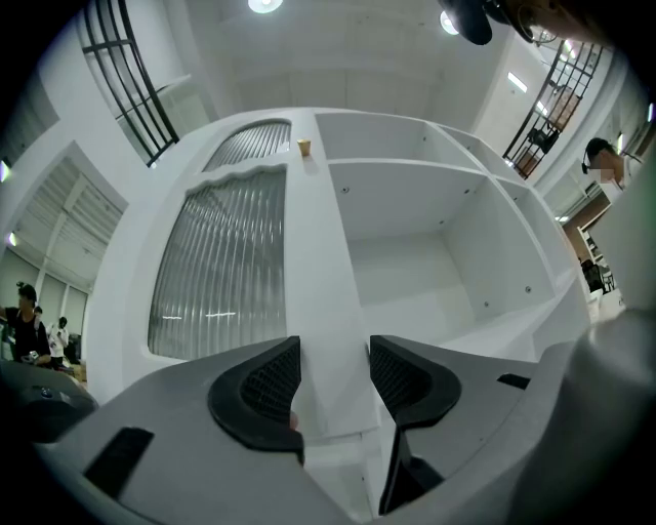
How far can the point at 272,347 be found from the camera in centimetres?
7.8

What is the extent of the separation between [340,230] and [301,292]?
0.066 meters

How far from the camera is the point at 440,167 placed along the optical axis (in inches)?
9.34

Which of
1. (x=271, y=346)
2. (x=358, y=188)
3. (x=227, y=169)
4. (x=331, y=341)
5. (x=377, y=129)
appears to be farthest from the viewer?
(x=377, y=129)

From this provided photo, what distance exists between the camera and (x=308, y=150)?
201mm

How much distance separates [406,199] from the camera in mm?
312

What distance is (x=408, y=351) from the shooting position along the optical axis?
6.3cm

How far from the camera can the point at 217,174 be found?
0.650 feet

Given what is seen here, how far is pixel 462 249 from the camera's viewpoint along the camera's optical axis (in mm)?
372

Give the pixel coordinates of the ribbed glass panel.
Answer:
(221, 268)

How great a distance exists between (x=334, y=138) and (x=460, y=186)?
397mm

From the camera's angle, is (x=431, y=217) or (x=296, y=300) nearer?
(x=296, y=300)

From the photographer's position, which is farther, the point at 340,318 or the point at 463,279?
the point at 463,279

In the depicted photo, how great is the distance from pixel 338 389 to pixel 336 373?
11mm

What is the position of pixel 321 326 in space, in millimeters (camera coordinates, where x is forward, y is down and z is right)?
(104, 46, -7)

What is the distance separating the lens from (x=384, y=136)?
17.03 inches

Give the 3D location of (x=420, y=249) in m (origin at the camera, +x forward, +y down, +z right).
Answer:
(0.428, -0.037, 0.269)

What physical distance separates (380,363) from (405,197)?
33.2cm
